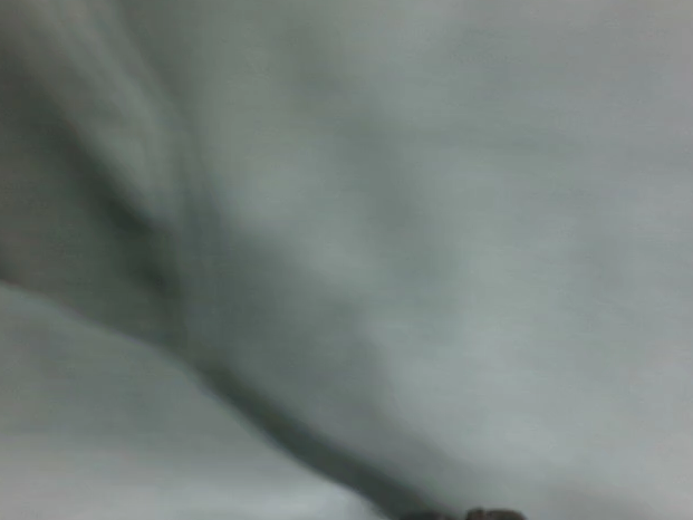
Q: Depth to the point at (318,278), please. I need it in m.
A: 0.156
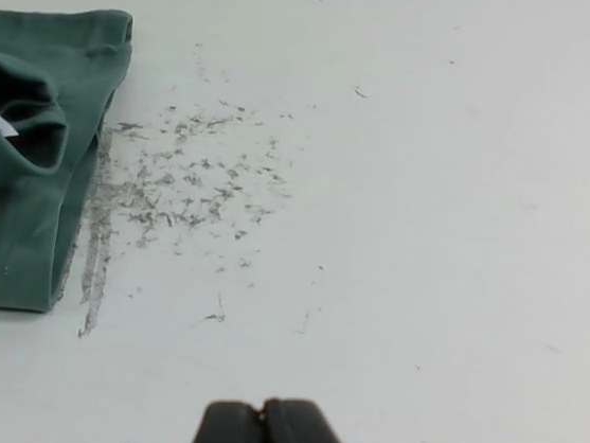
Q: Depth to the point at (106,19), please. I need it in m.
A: 0.522
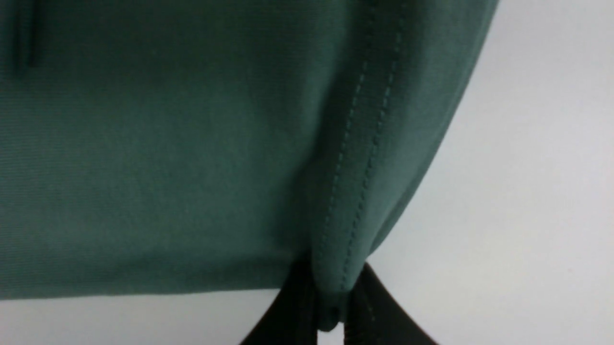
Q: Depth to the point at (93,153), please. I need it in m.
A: 0.100
